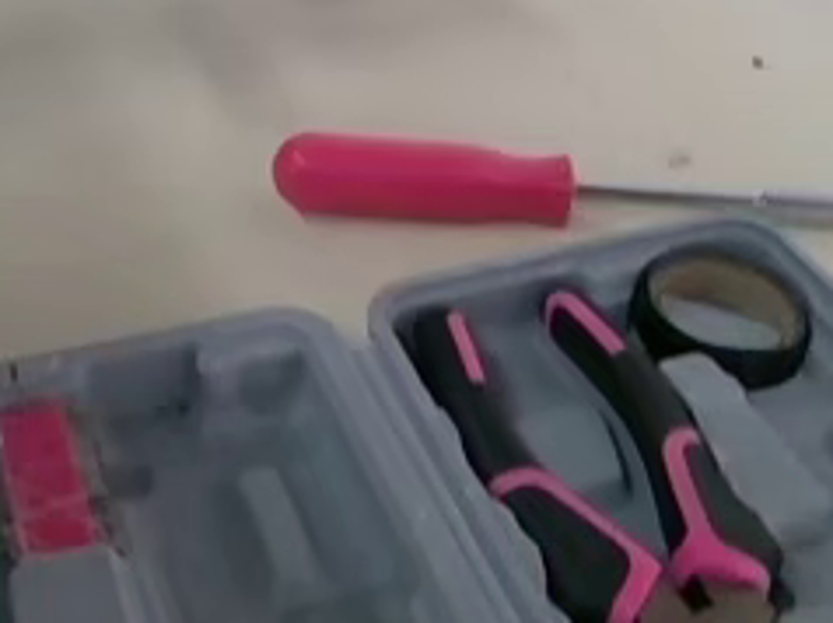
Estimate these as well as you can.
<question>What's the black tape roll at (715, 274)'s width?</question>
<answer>~4.1 cm.</answer>
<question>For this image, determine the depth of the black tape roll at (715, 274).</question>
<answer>~34.2 cm.</answer>
